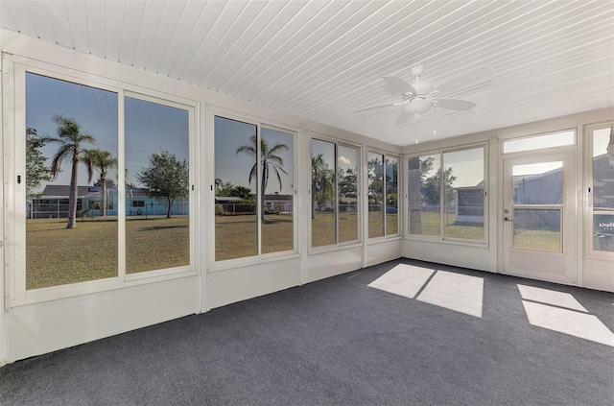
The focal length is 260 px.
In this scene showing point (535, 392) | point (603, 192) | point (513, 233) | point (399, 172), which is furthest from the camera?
point (399, 172)

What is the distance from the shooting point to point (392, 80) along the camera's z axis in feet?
7.52

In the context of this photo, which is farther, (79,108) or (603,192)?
(603,192)

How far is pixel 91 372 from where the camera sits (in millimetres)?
2072

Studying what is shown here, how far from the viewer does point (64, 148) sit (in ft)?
8.43

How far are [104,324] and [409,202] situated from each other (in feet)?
19.9

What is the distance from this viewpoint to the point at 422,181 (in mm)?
6148

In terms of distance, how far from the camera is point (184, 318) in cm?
306

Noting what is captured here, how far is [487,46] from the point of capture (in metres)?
2.37

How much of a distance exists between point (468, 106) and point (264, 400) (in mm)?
3237

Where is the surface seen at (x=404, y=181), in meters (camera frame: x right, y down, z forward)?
(2.43, -0.53, 6.45)

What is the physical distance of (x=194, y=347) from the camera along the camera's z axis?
7.95 ft

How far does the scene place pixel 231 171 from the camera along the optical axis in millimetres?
3721

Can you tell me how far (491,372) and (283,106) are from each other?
3.84 m

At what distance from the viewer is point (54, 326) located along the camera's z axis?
238cm

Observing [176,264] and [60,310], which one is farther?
[176,264]

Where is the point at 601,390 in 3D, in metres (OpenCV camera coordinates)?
(2.11, 1.34, 1.86)

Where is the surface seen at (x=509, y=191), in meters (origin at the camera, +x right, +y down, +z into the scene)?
(3.82, -0.22, 4.87)

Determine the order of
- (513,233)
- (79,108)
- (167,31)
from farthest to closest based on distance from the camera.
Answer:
(513,233) > (79,108) > (167,31)

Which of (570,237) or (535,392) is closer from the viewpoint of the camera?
(535,392)

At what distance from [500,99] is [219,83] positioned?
3.73 m

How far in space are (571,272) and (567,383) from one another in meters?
3.32

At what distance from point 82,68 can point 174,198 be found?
1.53m
